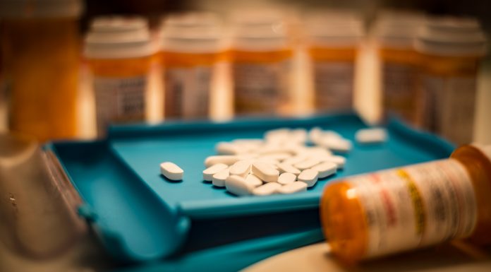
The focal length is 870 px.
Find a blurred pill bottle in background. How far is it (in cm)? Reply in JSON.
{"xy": [450, 75], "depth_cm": 52.4}
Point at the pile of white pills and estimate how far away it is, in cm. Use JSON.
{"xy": [277, 161], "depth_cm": 45.7}
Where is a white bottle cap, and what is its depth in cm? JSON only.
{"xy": [451, 37], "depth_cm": 52.5}
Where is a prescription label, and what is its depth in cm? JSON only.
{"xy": [416, 205], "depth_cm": 36.9}
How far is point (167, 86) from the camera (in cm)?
55.4
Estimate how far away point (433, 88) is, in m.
0.535
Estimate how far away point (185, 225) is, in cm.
37.5
